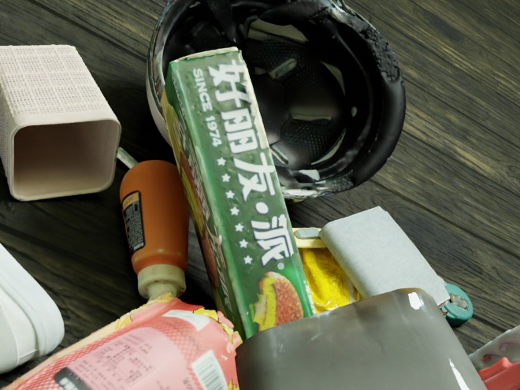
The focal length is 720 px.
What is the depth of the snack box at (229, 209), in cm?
61.5
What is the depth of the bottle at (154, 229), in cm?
65.5
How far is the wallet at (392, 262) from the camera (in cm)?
75.8
